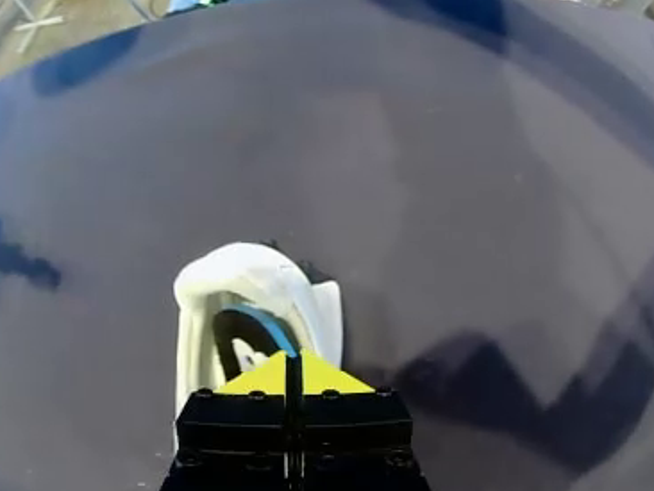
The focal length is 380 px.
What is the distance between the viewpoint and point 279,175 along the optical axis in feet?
0.92

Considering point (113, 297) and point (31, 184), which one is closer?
point (113, 297)

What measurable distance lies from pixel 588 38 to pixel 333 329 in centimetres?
42.1

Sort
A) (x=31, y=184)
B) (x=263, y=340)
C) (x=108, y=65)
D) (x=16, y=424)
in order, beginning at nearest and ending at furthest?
(x=263, y=340)
(x=16, y=424)
(x=31, y=184)
(x=108, y=65)

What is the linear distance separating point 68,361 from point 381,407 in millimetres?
285

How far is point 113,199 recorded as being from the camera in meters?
0.28

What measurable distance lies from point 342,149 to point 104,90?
0.25 metres

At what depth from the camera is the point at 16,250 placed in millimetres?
274

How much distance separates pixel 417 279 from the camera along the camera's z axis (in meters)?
0.26

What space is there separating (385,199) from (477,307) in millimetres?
105

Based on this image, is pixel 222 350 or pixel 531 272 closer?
pixel 222 350

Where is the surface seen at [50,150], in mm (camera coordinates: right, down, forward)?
(-277, -90, 298)

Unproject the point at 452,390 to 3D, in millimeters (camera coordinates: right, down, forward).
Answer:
(89, 102, 241)

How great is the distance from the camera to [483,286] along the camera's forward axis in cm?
25.7

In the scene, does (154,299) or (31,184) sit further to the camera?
(31,184)

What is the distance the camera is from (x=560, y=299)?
0.826 ft

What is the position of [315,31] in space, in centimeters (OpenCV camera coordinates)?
(-0.8, -20.1, 31.5)

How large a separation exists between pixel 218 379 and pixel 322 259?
120mm

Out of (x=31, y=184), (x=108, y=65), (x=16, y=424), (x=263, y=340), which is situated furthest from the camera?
(x=108, y=65)

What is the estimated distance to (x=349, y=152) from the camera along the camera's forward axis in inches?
11.18

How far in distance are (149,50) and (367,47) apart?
0.730 feet

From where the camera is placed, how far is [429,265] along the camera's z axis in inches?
10.32

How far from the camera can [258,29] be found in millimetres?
319
